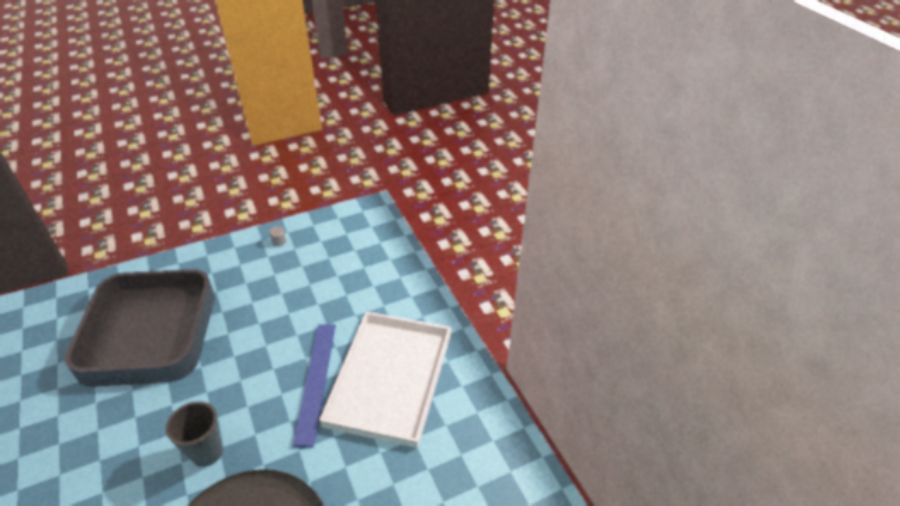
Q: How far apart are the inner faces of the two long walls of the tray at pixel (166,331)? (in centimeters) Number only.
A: 17
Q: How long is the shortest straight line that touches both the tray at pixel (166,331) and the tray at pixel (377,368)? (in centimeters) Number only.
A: 22
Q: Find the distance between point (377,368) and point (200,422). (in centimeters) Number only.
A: 26
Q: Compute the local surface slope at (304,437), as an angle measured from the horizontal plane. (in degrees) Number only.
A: 2
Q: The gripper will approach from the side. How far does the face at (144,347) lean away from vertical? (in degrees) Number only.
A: 90
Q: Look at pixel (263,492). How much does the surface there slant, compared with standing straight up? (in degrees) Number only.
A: 88
